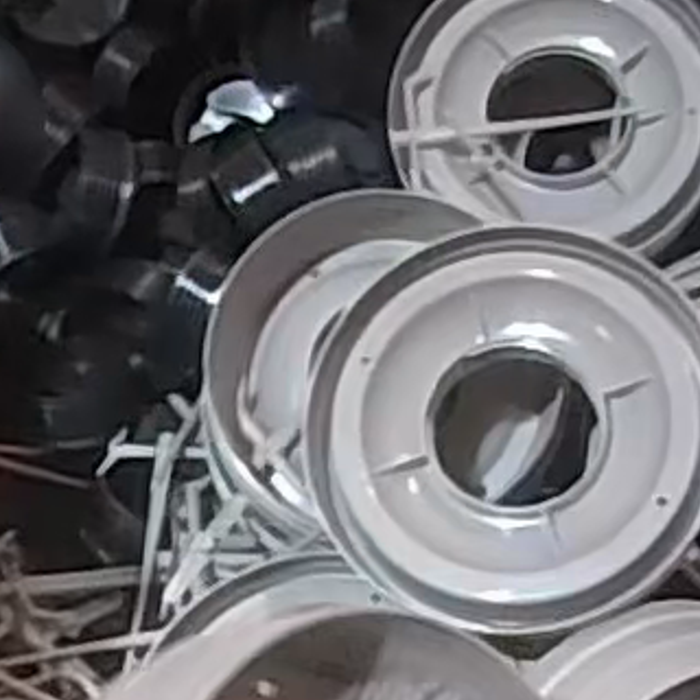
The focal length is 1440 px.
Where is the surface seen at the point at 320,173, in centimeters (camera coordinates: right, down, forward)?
(-1.3, -8.1, 66.6)

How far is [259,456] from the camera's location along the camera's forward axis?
630mm

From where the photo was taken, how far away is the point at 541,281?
22.05 inches

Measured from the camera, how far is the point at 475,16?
69.0 cm

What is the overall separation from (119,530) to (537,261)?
0.879 feet

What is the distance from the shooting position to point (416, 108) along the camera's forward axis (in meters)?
0.681

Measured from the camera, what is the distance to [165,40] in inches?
31.22

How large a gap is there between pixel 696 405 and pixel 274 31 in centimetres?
35.0

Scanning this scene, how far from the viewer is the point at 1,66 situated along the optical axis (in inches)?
30.05

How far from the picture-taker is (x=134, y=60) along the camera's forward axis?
31.02 inches

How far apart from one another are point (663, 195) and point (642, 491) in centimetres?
19.1

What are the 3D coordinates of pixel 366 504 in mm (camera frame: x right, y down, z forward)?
(6, 59, 546)

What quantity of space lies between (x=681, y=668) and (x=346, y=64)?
39.0 cm

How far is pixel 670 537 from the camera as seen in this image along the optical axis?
52.0 cm

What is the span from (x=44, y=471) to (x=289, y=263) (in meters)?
0.160

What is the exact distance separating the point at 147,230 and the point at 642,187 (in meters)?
0.259

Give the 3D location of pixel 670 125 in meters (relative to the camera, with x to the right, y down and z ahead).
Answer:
(0.150, -0.105, 0.666)

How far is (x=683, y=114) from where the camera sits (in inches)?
26.14
